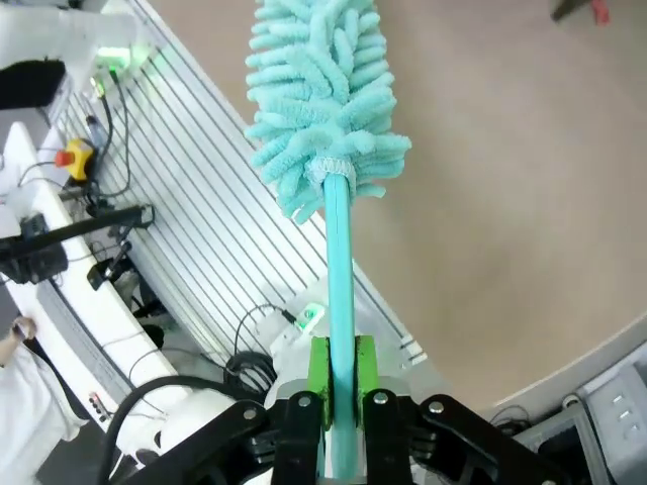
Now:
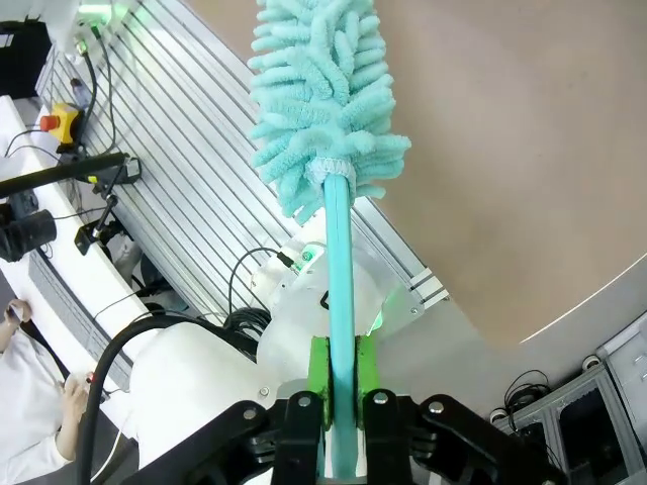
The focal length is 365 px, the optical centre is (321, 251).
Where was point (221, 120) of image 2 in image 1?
[234, 180]
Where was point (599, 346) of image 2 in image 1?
[580, 386]
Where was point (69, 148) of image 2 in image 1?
[82, 183]
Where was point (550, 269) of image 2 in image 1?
[522, 346]
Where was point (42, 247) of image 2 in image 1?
[54, 276]
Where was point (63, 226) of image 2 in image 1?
[77, 265]
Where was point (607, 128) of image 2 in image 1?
[587, 229]
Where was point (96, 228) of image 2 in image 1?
[109, 268]
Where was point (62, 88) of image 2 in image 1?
[76, 122]
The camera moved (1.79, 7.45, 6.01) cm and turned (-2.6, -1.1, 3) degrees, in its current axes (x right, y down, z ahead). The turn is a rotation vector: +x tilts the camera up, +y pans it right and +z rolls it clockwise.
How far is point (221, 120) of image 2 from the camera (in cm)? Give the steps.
Match in image 1: (234, 180)
Lens distortion: too large to triangulate
Depth ≈ 58.8 cm
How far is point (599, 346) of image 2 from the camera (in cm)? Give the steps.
Match in image 1: (580, 386)
Lens distortion: too large to triangulate
Depth ≈ 115.1 cm
